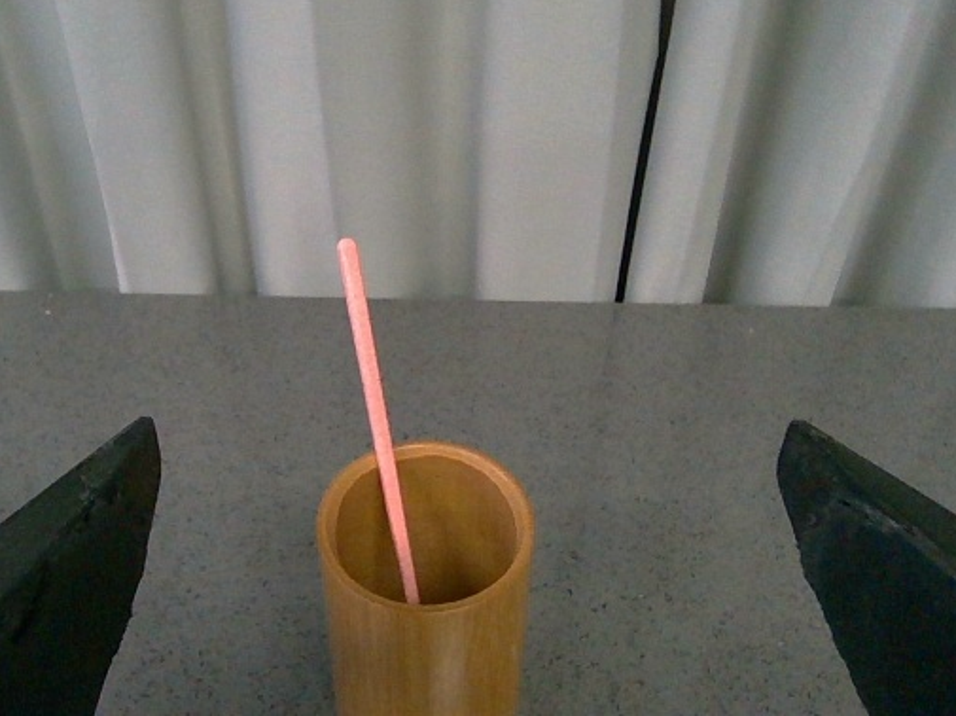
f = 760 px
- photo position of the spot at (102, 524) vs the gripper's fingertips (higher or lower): Lower.
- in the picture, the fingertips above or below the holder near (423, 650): Above.
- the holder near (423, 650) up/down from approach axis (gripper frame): 17 cm down.
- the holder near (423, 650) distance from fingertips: 19 cm.
